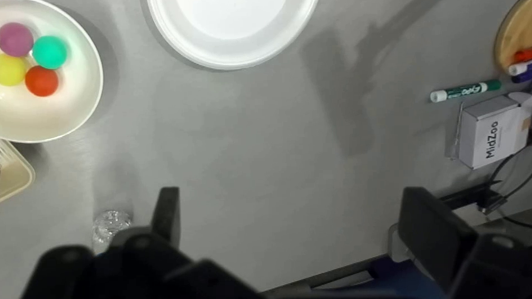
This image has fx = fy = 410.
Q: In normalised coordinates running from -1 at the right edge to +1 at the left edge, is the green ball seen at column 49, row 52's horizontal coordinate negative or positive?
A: positive
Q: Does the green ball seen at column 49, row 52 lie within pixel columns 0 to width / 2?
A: yes
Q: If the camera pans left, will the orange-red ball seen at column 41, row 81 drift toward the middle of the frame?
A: yes
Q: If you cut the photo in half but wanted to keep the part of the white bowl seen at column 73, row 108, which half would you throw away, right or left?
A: right
